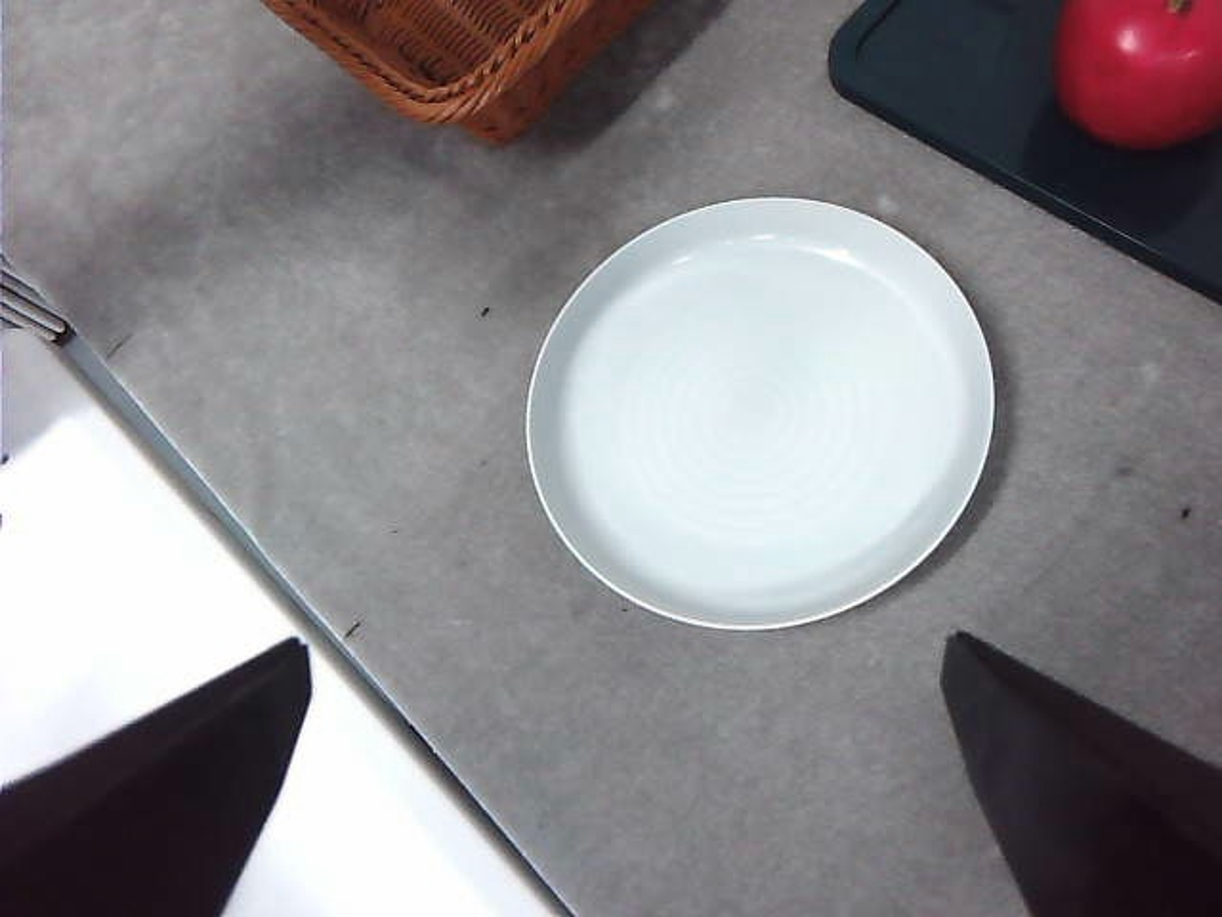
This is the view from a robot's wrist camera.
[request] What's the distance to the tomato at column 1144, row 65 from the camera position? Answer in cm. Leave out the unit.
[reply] 30.4
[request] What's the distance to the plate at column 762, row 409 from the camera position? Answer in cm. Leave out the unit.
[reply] 35.9
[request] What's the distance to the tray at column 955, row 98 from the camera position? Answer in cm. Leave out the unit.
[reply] 38.2
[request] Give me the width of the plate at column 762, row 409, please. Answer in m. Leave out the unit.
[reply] 0.186
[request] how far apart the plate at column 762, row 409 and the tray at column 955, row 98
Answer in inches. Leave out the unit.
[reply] 6.5
